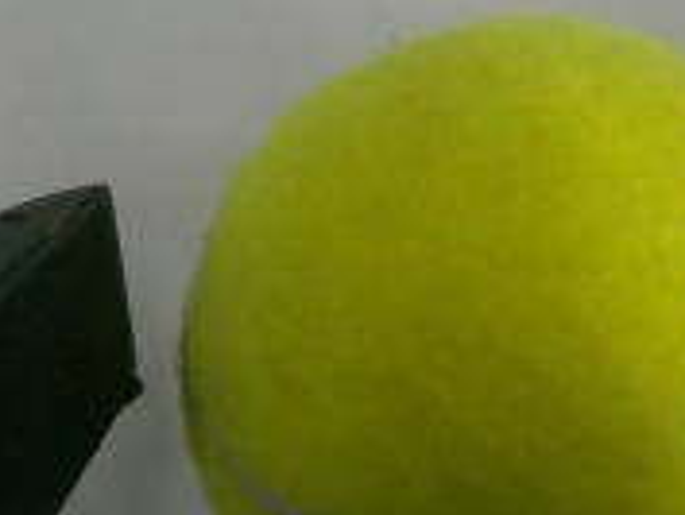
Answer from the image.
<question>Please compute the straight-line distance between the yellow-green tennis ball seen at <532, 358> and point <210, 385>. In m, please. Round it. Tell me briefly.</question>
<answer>My estimate is 0.03 m.</answer>
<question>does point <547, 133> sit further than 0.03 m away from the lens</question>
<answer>Yes.</answer>
